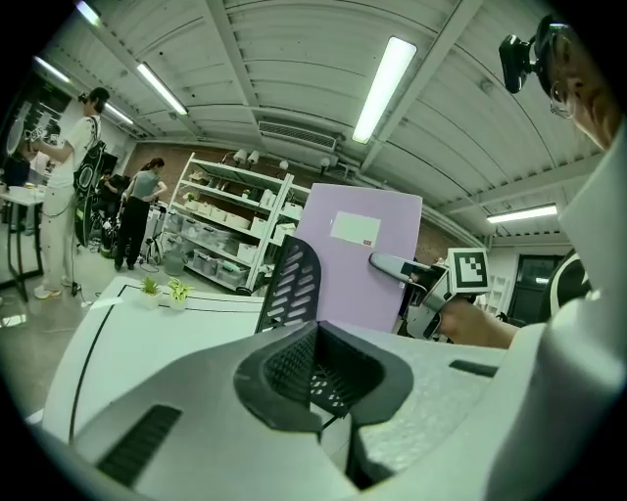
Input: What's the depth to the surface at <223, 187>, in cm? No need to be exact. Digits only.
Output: 213
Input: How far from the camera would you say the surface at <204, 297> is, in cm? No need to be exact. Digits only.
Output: 47
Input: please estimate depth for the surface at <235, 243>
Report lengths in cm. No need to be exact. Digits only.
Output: 214
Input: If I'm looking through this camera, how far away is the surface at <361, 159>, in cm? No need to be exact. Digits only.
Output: 247
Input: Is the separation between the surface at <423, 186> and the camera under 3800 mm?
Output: yep
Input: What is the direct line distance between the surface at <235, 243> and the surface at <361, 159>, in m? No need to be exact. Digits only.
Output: 2.67
